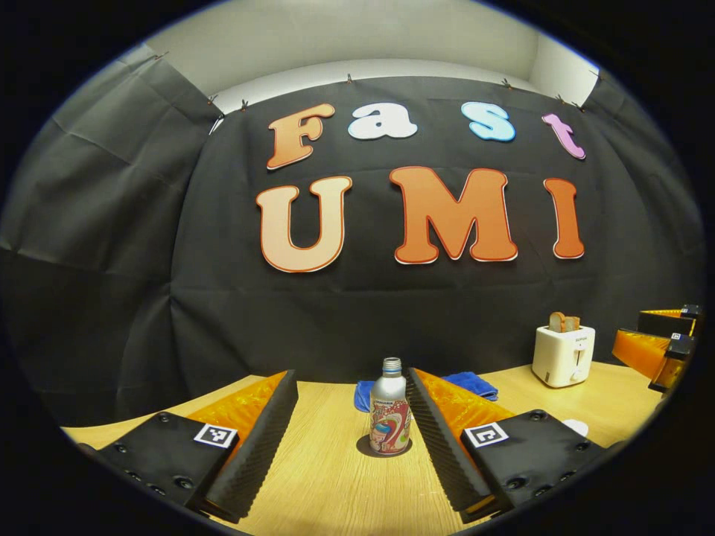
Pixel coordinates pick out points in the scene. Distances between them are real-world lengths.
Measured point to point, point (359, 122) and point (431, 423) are 938 mm apart.
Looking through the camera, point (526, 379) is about 477 mm away.
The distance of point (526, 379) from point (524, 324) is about 185 mm.
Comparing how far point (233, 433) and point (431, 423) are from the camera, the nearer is point (233, 433).
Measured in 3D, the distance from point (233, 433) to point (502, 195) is 784 mm.
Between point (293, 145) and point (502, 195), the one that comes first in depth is point (502, 195).
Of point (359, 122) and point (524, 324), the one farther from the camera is point (359, 122).
